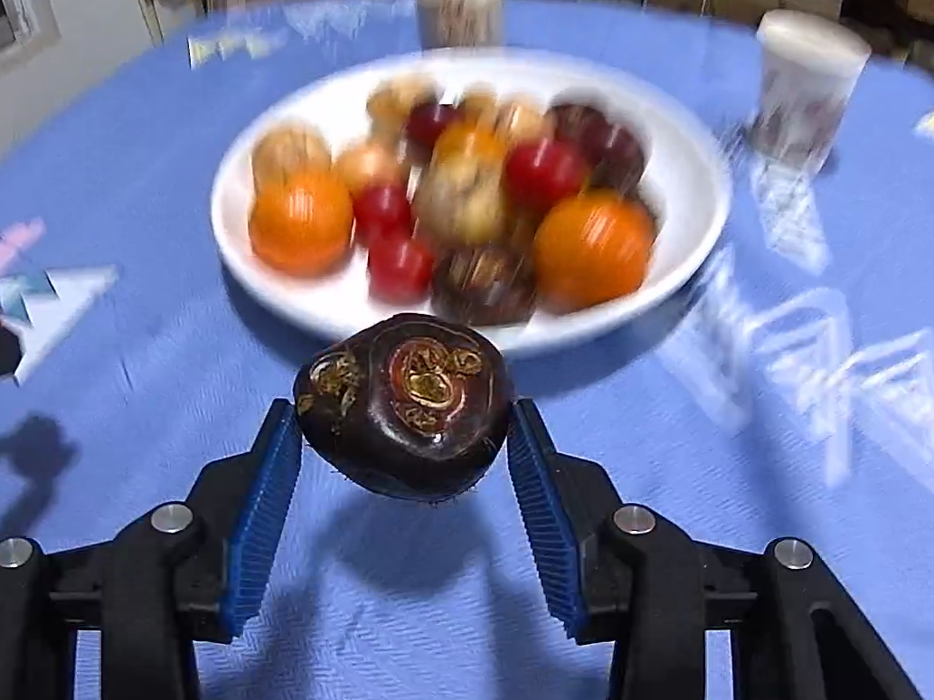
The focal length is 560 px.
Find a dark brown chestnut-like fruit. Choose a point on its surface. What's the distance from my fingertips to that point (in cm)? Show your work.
Where the fingertips would meet: at (410, 426), depth ≈ 12.9 cm
Dark brown chestnut-like fruit: at (402, 406), depth ≈ 10.9 cm
Ahead = object depth - fingertip depth = 10.9 - 12.9 = -2.0 cm
Right of the fingertips ≈ -0.2 cm
Down from the fingertips ≈ -1.0 cm
Total distance = sqrt(ahead^2 + right^2 + down^2) = sqrt((-2.0)^2 + (-0.2)^2 + (-1.0)^2) = 2.2 cm
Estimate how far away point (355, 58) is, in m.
0.469
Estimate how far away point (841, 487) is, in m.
0.147
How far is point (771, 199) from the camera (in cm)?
26.8
